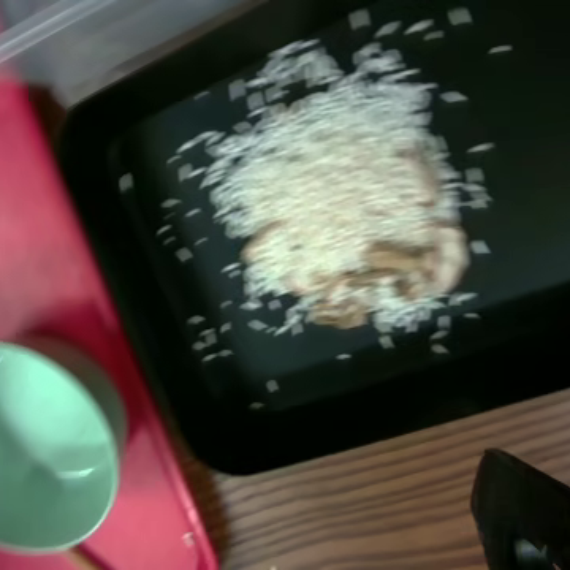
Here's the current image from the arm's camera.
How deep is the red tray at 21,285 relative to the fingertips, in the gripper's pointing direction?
18.9 cm
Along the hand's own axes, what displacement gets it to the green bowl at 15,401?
Left by 12.7 cm, down by 11.9 cm, forward by 17.5 cm
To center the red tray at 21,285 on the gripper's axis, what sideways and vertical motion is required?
Left by 11.6 cm, down by 4.9 cm
